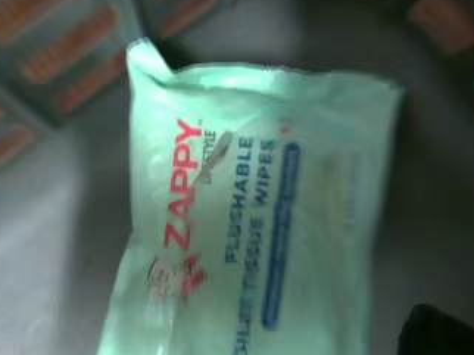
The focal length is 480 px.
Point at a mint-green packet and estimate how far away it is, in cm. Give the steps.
Pixel: (233, 349)
Edges: (133, 234), (368, 261)
Span in the image = sqrt((368 - 133)^2 + (261 - 234)^2) = 237 px
Physical span ≈ 7.0 cm
Distance from the camera = focal length * physical span / span in the image = 480 * 7.0 / 237 = 14.2 cm
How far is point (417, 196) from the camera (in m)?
0.153
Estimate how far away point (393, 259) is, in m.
0.150
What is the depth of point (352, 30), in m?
0.155
